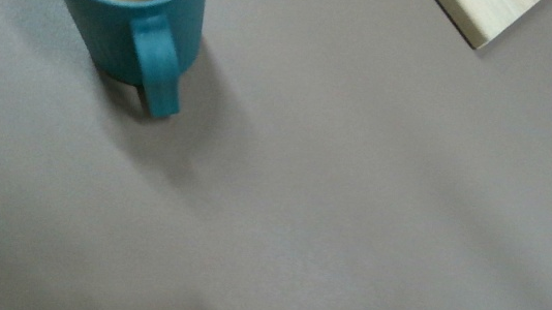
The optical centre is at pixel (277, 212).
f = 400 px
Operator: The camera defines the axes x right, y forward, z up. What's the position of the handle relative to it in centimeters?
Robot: (-6.0, 19.0, 8.6)
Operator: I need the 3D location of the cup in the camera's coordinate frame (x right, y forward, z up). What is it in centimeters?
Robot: (-6.5, 18.4, 9.3)
